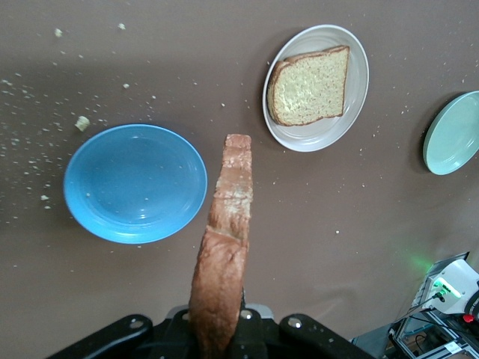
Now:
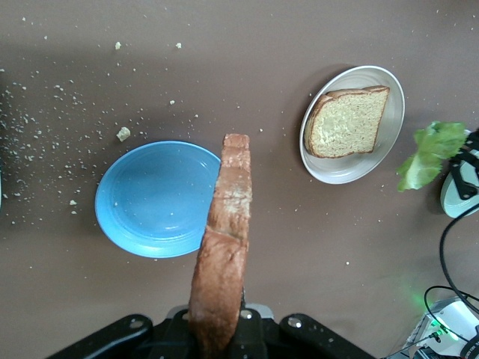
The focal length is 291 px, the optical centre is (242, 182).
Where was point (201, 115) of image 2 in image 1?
[158, 96]
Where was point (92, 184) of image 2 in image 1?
[60, 177]
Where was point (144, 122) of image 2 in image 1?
[101, 109]
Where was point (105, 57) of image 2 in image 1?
[47, 46]
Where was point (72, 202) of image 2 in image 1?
[43, 197]
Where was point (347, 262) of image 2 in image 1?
[337, 231]
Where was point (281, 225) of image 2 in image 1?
[262, 200]
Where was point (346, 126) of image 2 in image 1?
[309, 91]
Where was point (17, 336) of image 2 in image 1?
[15, 335]
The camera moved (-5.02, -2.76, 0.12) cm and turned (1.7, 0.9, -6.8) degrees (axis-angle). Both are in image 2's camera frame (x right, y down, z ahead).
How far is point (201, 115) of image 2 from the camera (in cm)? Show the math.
In image 1: (158, 96)
Lens distortion: small
With the camera's turn undone = (158, 96) rotated by (-1.7, -0.9, 6.8) degrees = (164, 95)
Parallax in x = 164 - 201 = -37 px
Pixels from centre = 164 - 242 = -78 px
Depth = (focal length * move right - pixels from centre * move ahead) / parallax = (291 * (-5.02) - (-78) * 0.12) / (-37) = (-1460.82 - (-9.36)) / (-37) = -1451.46 / (-37) = 39.2 cm
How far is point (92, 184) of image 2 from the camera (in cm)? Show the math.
In image 1: (60, 177)
Lens distortion: small
With the camera's turn undone = (60, 177) rotated by (-1.7, -0.9, 6.8) degrees = (55, 164)
Parallax in x = 55 - 92 = -37 px
Pixels from centre = 55 - 242 = -187 px
Depth = (focal length * move right - pixels from centre * move ahead) / parallax = (291 * (-5.02) - (-187) * 0.12) / (-37) = (-1460.82 - (-22.44)) / (-37) = -1438.38 / (-37) = 38.9 cm
